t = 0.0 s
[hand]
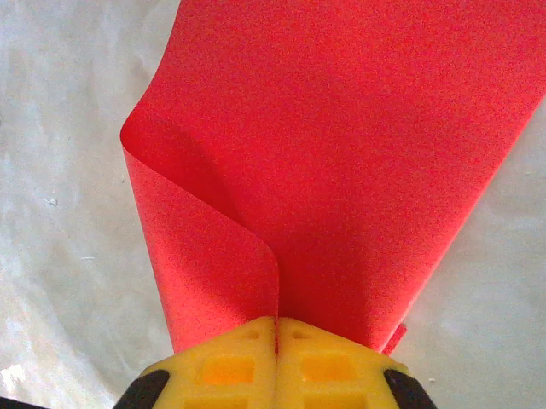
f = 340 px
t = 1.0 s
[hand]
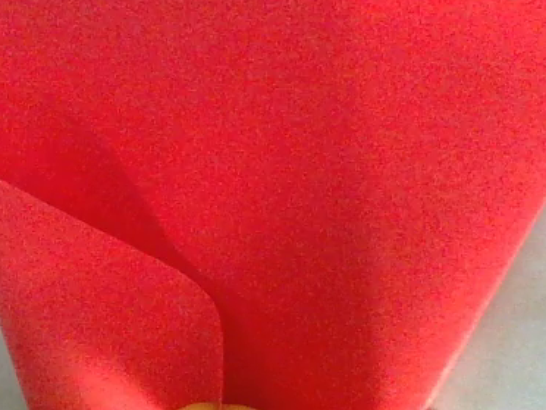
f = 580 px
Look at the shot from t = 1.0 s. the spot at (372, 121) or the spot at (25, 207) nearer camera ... spot at (372, 121)
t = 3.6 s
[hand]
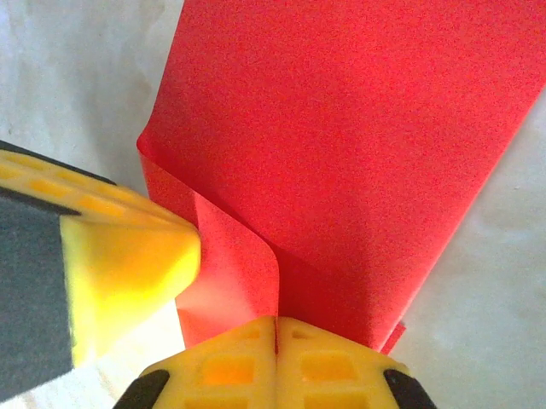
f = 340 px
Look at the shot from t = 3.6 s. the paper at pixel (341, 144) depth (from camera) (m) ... 0.081
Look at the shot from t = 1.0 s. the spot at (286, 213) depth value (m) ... 0.085
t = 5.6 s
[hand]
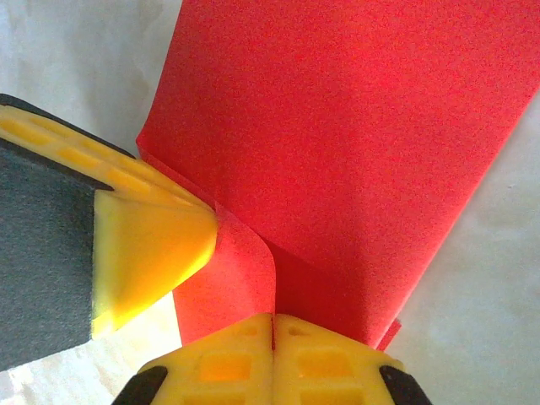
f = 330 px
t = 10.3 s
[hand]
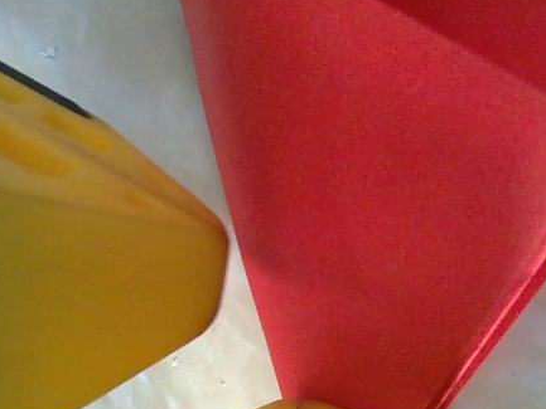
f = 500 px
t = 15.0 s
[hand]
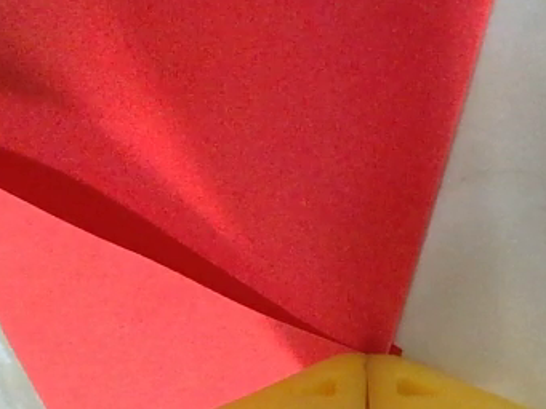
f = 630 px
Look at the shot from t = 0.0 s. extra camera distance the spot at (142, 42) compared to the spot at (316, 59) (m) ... 0.031
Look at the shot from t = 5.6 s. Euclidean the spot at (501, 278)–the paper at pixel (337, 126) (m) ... 0.048
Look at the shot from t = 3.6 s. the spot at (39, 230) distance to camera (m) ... 0.065
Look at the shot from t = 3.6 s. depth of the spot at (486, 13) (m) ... 0.065
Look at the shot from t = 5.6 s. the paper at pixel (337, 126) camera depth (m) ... 0.081
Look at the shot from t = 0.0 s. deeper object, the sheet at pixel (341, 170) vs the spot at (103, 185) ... spot at (103, 185)
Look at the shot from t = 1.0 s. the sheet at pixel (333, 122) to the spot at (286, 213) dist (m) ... 0.015
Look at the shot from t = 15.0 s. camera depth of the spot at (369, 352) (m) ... 0.093
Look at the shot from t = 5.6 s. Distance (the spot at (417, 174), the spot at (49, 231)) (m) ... 0.077
